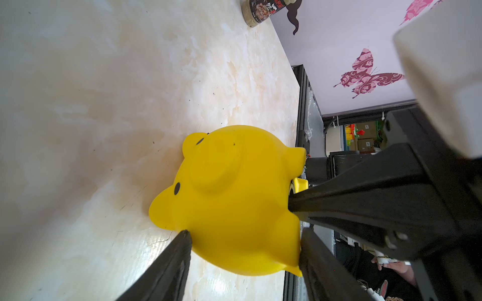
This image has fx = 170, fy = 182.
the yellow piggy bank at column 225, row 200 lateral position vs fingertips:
0.4 inches left.
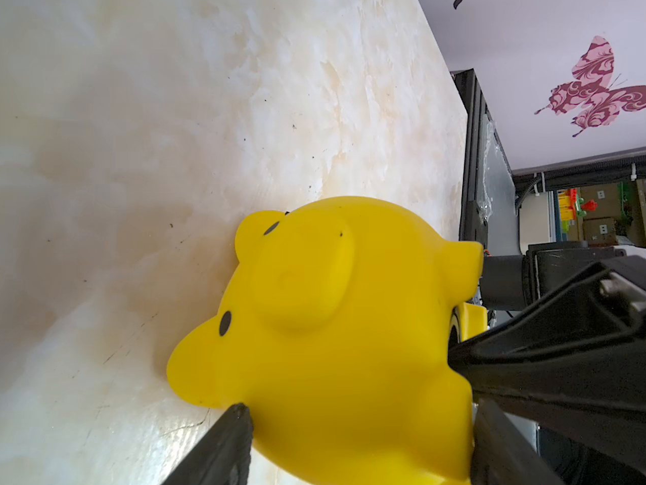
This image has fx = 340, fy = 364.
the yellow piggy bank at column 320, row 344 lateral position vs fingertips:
0.4 inches left.
